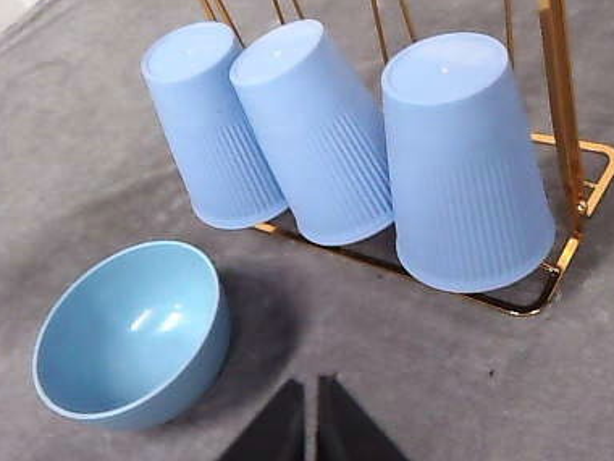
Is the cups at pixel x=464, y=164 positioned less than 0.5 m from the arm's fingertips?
Yes
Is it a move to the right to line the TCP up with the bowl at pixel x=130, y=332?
No
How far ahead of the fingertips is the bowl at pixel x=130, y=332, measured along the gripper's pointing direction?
It's 31.1 cm.
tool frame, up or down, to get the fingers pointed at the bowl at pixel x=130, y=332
The gripper should go down.
